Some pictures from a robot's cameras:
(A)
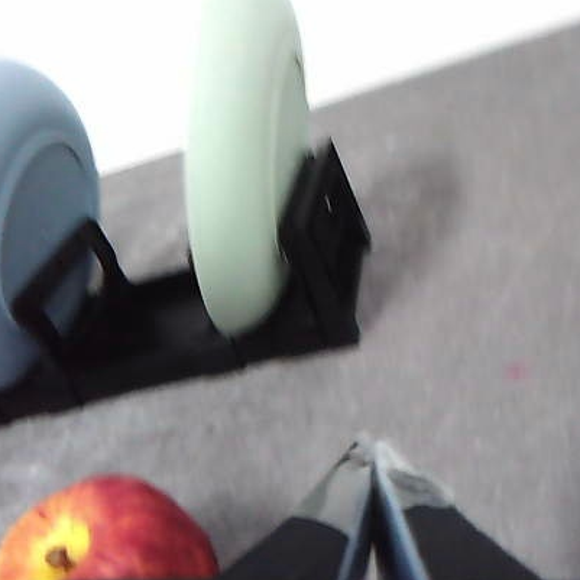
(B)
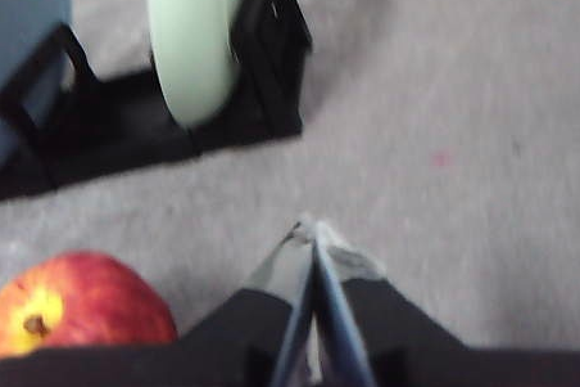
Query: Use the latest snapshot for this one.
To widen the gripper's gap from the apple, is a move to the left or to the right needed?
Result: Right.
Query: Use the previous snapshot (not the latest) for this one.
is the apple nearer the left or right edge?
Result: Left.
